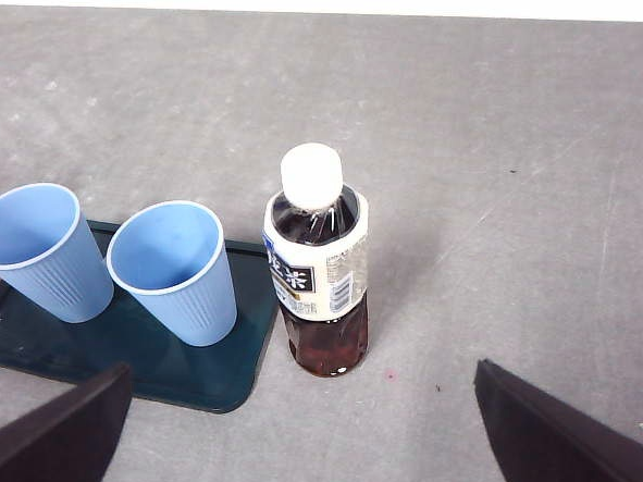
Prompt: What's the forward offset of the bottle at (317, 272) from the fingertips along the tool axis?
Response: 145 millimetres

Prompt: The gripper needs to line up with the bottle at (317, 272); what side-to-side move does that take?
Response: Right: 7 millimetres

